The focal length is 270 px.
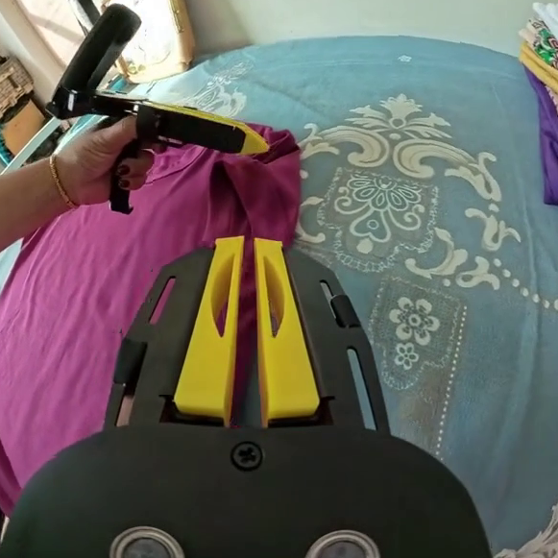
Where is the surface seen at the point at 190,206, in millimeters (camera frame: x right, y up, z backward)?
(-94, 78, -271)

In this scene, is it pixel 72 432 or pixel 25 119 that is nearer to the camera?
pixel 72 432

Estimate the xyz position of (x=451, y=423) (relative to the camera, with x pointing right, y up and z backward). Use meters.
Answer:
(0.105, -0.088, -0.133)

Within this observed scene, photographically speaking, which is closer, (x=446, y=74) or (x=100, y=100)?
(x=100, y=100)

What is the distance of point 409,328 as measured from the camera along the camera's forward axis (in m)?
0.168

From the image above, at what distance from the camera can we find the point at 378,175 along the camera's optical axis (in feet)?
0.754

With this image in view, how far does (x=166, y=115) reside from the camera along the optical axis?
163mm

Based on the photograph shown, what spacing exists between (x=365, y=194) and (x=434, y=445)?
197 millimetres

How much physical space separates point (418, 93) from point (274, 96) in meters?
0.203

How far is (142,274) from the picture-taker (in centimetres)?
24.6

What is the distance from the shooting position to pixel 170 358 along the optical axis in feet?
0.225

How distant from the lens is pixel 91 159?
6.66 inches

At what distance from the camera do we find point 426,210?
202 millimetres

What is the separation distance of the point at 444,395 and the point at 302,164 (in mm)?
234

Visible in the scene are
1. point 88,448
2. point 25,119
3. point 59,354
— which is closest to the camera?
point 88,448

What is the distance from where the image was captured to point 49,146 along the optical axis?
1.206 m

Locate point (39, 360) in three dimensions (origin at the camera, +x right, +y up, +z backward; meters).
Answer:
(-0.269, -0.104, -0.226)

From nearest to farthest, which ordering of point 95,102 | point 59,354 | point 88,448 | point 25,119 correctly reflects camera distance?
point 88,448 → point 95,102 → point 59,354 → point 25,119

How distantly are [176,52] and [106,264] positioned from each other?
0.600 m

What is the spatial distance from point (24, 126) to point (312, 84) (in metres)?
2.003

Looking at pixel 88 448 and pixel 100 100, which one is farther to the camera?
pixel 100 100

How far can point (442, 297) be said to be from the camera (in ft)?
0.557

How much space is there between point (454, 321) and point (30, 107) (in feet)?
7.344
